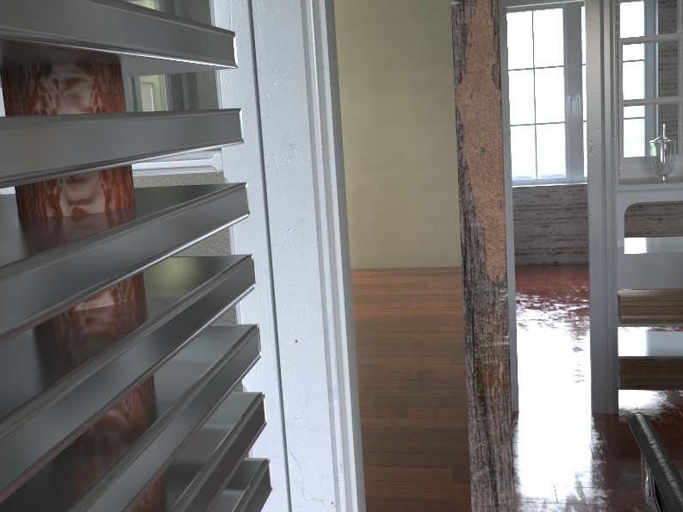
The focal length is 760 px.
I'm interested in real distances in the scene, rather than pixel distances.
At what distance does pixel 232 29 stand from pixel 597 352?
3186mm

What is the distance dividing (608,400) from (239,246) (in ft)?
10.2

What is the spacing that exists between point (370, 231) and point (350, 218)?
10.1 inches

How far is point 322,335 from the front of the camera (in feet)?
4.96

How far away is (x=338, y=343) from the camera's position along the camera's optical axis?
1545mm

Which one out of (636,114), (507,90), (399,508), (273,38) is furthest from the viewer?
(636,114)

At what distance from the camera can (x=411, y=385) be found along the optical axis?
468 cm

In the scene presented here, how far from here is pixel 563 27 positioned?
739cm

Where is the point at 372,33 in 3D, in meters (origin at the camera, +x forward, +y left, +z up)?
(7.59, -0.31, 2.24)

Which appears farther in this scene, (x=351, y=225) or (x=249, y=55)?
(x=351, y=225)

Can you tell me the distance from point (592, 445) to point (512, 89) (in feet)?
15.3

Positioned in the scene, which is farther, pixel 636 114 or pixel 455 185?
pixel 455 185

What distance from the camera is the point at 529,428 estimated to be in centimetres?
398

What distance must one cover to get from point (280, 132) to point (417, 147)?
21.0 feet

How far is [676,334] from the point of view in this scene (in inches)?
171

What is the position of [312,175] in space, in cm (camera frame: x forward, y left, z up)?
(145, 6, 15)

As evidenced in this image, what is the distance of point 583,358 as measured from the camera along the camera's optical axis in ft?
16.3

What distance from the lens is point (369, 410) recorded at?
4.32 metres

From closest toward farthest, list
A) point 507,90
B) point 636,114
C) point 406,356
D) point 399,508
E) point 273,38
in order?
point 273,38
point 399,508
point 507,90
point 636,114
point 406,356

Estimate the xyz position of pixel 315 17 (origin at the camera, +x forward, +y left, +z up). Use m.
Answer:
(1.42, 0.05, 0.45)

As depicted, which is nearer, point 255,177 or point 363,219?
point 255,177

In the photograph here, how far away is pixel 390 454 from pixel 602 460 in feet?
3.22

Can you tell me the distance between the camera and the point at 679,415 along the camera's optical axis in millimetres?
4029
